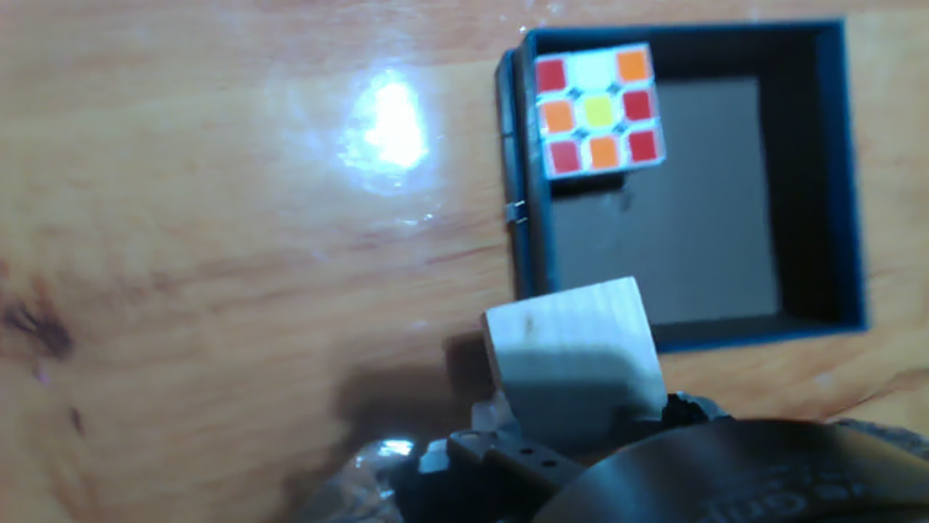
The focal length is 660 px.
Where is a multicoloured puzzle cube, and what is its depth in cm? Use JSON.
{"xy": [595, 84], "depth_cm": 30.0}
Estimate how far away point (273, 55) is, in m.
0.334
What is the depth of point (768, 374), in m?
0.381
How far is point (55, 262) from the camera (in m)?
0.321
